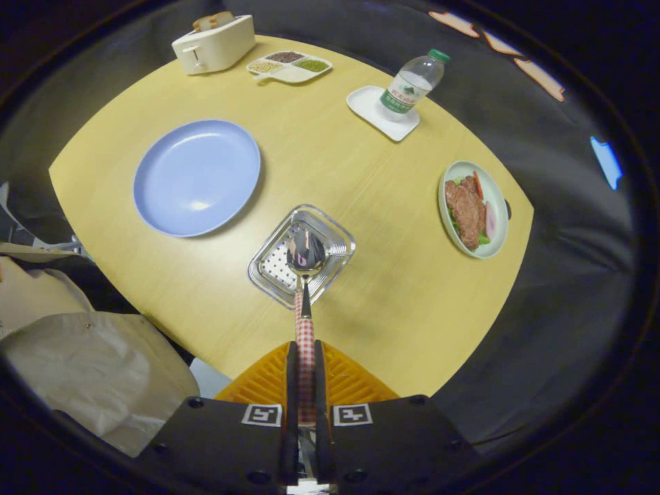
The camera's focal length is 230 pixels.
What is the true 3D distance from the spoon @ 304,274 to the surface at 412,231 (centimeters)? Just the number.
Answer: 22.5
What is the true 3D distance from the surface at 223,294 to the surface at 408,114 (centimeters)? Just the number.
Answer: 51.9
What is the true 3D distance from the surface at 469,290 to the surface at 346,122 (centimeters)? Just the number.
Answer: 42.8
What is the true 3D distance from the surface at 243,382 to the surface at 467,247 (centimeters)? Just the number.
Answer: 41.3
